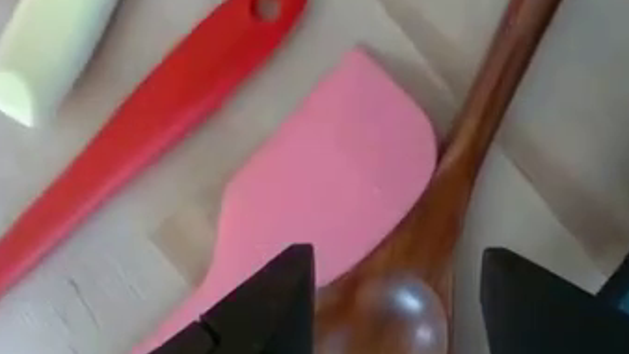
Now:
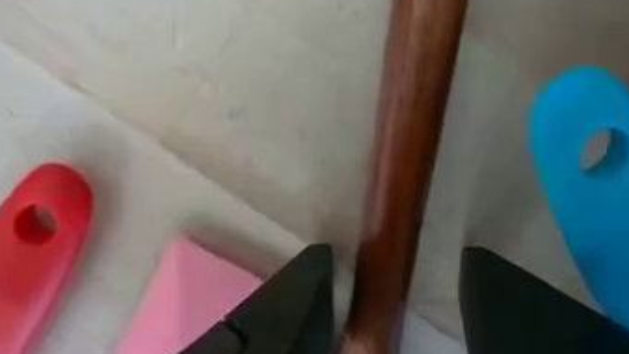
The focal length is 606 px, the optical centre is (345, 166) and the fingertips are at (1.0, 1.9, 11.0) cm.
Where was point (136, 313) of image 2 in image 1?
[304, 104]
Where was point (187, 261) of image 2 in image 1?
[355, 67]
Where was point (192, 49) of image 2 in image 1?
out of view
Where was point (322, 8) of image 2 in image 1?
out of view
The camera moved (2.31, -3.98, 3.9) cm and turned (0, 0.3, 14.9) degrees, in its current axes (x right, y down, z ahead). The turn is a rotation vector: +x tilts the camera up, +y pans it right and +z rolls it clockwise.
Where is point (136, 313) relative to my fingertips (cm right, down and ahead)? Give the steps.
Match in image 1: (304, 104)
Lens distortion: small
With the camera's turn undone = (304, 104) rotated by (0, -0.3, -14.9) degrees = (286, 117)
Disparity in y = 117 - 313 = -196 px
Pixels from centre = 117 - 166 = -49 px
Depth = (focal length × move down - pixels from centre × move ahead) / disparity = (606 × (-3.98) - (-49) × 3.9) / (-196) = (-2411.88 - (-191.1)) / (-196) = -2220.78 / (-196) = 11.3 cm
Right of the camera = (x - centre x) × depth / focal length = (136 - 345) × 11.3 / 606 = -3.9 cm
Down from the camera = (y - centre y) × depth / focal length = (313 - 166) × 11.3 / 606 = 2.7 cm
From the fingertips = (right, down, depth) - fingertips = (-3.9, 2.7, 11.3) - (1.0, 1.9, 11.0) = (-4.9, 0.8, 0.3) cm
Would the fingertips close on that exact spot? maybe
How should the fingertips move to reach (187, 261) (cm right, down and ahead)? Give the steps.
Match in image 1: (355, 67)
Lens distortion: small
With the camera's turn undone = (355, 67) rotated by (0, -0.3, -14.9) degrees = (326, 68)
Disparity in y = 68 - 261 = -193 px
Pixels from centre = 68 - 166 = -98 px
Depth = (focal length × move down - pixels from centre × move ahead) / disparity = (606 × (-3.98) - (-98) × 3.9) / (-193) = (-2411.88 - (-382.2)) / (-193) = -2029.68 / (-193) = 10.5 cm
Right of the camera = (x - centre x) × depth / focal length = (187 - 345) × 10.5 / 606 = -2.7 cm
Down from the camera = (y - centre y) × depth / focal length = (261 - 166) × 10.5 / 606 = 1.6 cm
From the fingertips = (right, down, depth) - fingertips = (-2.7, 1.6, 10.5) - (1.0, 1.9, 11.0) = (-3.7, -0.3, -0.5) cm
Would the fingertips close on that exact spot? maybe
